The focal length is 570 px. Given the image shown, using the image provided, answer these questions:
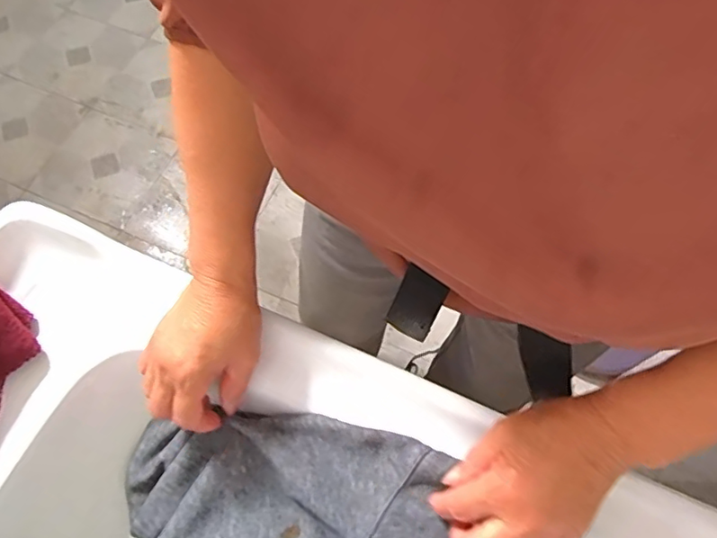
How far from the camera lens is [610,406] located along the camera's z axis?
0.376 metres

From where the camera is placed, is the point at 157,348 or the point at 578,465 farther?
the point at 157,348

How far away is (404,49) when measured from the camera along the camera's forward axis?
0.208 metres

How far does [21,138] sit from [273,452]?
1.468 m

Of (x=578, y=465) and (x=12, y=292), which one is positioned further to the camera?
(x=12, y=292)

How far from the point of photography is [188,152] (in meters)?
0.397

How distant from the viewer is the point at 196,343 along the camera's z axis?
433 mm

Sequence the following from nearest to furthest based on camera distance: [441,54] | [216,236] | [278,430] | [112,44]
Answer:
[441,54]
[216,236]
[278,430]
[112,44]

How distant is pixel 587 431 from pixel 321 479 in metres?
0.208

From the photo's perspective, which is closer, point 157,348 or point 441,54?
point 441,54

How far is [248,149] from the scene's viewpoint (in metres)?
0.416

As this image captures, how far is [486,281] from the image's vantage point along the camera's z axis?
9.34 inches

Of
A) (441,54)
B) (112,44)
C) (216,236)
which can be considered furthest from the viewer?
(112,44)

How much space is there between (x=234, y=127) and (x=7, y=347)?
0.894ft

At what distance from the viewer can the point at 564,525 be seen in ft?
1.241

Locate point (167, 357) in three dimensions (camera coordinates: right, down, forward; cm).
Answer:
(-15.0, 7.0, 43.9)

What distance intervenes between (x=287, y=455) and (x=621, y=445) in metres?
0.246

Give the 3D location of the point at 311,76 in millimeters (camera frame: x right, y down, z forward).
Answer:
(-18, -74, 218)

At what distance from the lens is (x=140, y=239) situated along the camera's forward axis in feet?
4.677

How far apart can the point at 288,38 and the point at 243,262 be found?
252mm

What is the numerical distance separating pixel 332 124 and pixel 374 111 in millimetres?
17

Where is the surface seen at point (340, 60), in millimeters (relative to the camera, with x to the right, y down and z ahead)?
(-7, -79, 215)

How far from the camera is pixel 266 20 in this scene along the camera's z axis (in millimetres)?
209
